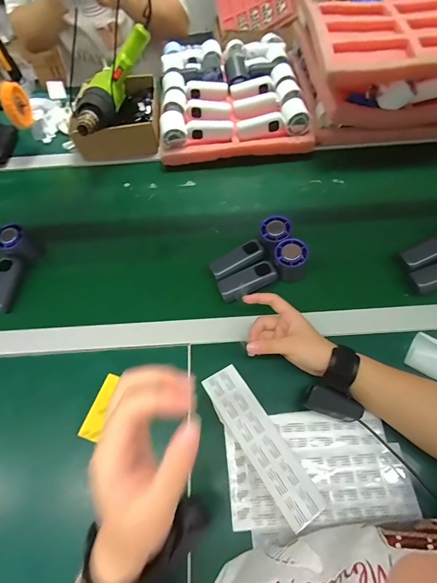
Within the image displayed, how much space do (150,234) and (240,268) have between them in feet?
0.79

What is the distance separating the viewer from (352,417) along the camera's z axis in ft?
1.26

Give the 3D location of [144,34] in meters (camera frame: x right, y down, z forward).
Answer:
(-0.152, -0.525, 0.630)

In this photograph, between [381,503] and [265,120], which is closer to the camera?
[381,503]

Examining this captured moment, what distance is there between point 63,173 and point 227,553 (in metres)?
0.77

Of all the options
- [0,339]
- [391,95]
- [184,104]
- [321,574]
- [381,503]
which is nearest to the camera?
[321,574]

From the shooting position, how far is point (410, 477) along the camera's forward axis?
37.2 centimetres

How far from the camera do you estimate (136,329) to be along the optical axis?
0.50 meters

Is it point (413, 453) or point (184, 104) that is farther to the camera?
point (184, 104)

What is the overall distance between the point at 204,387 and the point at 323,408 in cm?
15.6

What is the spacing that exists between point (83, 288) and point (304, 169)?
0.55 meters

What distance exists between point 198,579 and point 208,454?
122 millimetres

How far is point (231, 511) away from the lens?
1.200 feet

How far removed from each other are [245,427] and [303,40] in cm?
85.1

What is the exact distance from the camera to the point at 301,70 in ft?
2.52

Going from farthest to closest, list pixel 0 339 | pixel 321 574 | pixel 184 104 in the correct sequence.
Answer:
pixel 184 104 → pixel 0 339 → pixel 321 574

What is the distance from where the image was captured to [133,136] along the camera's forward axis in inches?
25.66

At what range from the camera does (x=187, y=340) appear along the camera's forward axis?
47.3 centimetres

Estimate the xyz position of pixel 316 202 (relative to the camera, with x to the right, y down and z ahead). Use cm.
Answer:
(20.2, -18.3, 63.5)

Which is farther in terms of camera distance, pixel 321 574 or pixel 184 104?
pixel 184 104

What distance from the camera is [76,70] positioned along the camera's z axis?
913mm

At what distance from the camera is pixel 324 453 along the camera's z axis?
0.39 meters

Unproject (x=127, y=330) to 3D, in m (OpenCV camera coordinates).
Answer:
(-0.148, 0.063, 0.499)
